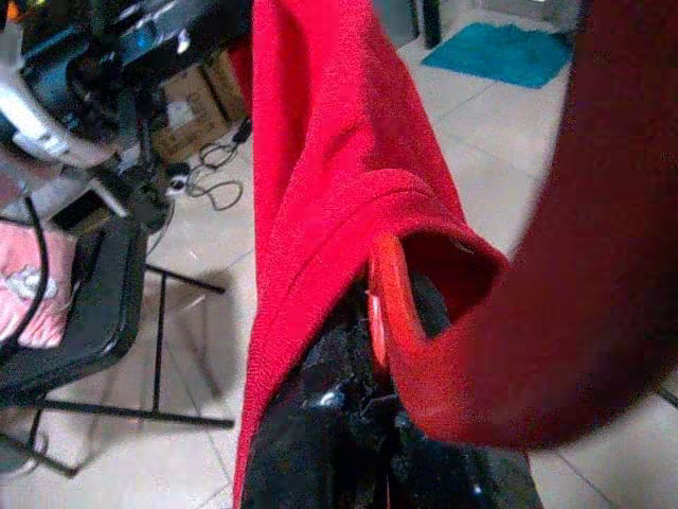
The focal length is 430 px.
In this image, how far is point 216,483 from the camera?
0.922 meters

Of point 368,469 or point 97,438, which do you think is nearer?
point 368,469

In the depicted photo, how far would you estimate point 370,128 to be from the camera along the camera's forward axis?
122 mm

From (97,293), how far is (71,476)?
0.510 meters

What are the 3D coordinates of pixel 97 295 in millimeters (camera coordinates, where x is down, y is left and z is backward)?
(94, 462, -832)

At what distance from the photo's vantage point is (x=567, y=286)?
5.4cm

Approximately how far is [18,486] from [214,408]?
1.666 feet

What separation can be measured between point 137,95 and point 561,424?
0.192m

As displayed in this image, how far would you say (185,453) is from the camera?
0.983 m

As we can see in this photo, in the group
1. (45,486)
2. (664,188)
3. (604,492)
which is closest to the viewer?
(664,188)

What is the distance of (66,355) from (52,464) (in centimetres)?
43.7

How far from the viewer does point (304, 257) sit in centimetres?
8.4

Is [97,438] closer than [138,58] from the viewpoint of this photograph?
No

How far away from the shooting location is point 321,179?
0.112 m

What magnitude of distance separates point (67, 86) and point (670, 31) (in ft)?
0.634

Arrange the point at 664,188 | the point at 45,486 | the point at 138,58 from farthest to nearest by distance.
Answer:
the point at 45,486, the point at 138,58, the point at 664,188

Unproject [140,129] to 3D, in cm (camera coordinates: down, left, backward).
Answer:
(-4.9, 8.2, -17.9)

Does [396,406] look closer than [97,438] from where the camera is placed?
Yes

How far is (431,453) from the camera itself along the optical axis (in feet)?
0.198

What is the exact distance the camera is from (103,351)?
75.5 cm

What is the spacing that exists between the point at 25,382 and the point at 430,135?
0.871 meters

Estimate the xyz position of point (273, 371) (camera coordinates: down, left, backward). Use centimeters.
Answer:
(2.0, 1.0, -6.9)

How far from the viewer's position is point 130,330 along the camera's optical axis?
0.793 meters
